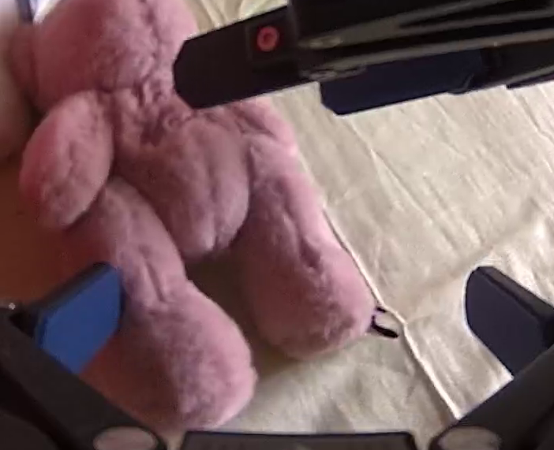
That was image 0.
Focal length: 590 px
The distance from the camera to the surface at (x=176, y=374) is 15.8cm.
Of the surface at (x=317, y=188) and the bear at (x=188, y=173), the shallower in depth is the bear at (x=188, y=173).
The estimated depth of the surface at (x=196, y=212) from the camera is 17.3cm.
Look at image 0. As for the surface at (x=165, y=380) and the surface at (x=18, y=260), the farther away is the surface at (x=18, y=260).
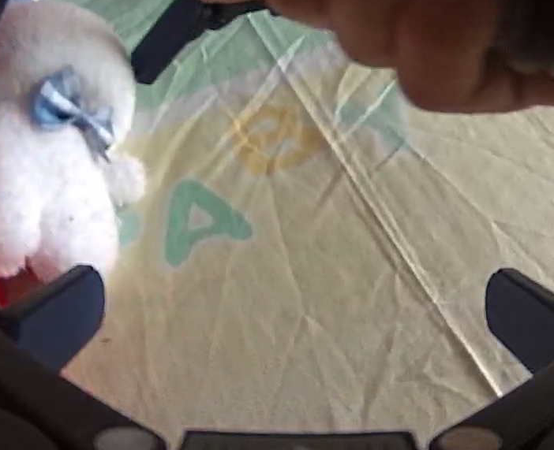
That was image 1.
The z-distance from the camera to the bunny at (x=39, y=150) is 19.7cm.
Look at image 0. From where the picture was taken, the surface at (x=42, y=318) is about 10.7cm away.
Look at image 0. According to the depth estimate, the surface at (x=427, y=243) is 24.4cm from the camera.
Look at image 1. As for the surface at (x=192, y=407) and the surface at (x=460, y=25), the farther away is the surface at (x=192, y=407).
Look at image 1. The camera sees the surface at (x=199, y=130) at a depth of 26.2cm.
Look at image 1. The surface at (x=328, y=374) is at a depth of 19.5cm.
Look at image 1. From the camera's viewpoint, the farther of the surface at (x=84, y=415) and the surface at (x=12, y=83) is the surface at (x=12, y=83).
